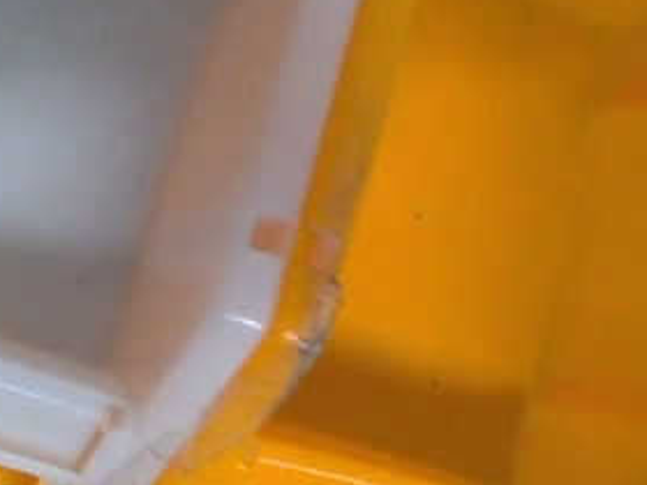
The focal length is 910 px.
- please estimate depth for the spot at pixel (x=253, y=479)
- It's roughly 196 millimeters from the lens.
- Please report the distance between the lens and the spot at pixel (x=544, y=403).
- It's roughly 267 millimeters from the lens.
- How far from the camera would you say the spot at pixel (x=380, y=114) is?
- The spot at pixel (x=380, y=114) sits about 171 millimeters away.
- Estimate depth: the spot at pixel (x=333, y=356).
- Maybe 248 millimeters.
- Is the spot at pixel (x=266, y=192) less than 370 millimeters out from the lens? True or false?
- True.
- Estimate depth: the spot at pixel (x=463, y=433).
- It's 262 millimeters away.
- So how far is the spot at pixel (x=544, y=403) from the spot at pixel (x=266, y=192)?
- About 136 millimeters, straight-line.
- what depth is the spot at pixel (x=479, y=54) at
- It's about 274 millimeters away.
